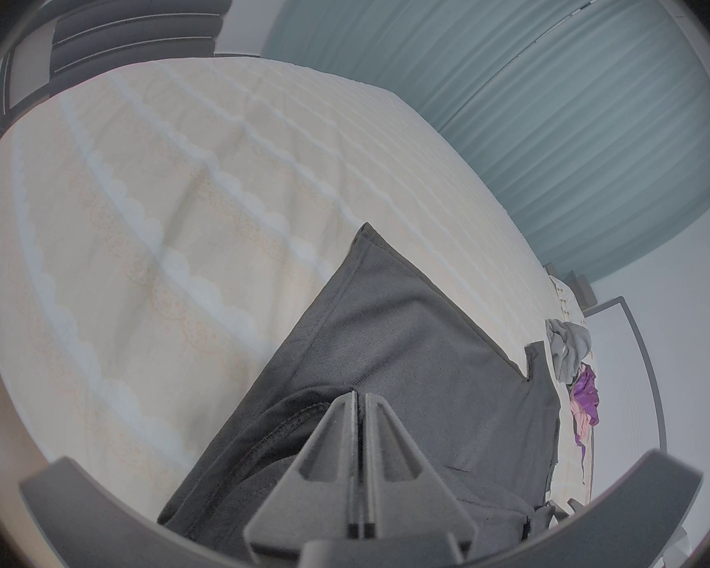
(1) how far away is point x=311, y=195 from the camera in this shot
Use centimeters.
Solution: 19.8 centimeters
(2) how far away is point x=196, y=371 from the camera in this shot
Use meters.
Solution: 0.095 meters
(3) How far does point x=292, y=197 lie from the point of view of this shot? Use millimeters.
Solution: 184 millimeters
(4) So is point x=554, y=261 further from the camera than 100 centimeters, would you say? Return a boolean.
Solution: true
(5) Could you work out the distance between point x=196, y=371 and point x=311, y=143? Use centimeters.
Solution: 27.0 centimeters
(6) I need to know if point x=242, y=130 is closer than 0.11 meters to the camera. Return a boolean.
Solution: false
